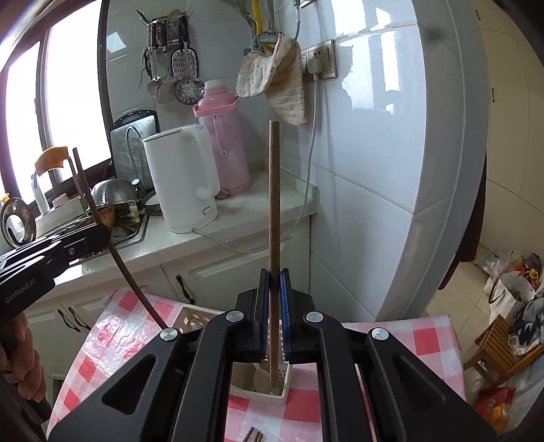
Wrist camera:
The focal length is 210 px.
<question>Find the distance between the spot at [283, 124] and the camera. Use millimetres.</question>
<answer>That's 605 mm.</answer>
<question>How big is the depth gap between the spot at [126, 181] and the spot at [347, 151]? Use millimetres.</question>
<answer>The spot at [126, 181] is farther by 197 mm.</answer>
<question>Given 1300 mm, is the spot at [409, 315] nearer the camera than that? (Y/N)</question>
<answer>Y.</answer>
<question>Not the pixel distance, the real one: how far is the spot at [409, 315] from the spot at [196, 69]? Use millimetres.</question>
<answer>~1152 mm</answer>
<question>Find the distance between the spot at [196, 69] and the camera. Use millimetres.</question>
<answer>I'd say 569 mm.</answer>
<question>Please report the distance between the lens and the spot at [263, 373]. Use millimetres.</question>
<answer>286 mm or so.</answer>
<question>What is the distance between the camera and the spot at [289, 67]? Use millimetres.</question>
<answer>Its depth is about 370 mm.</answer>
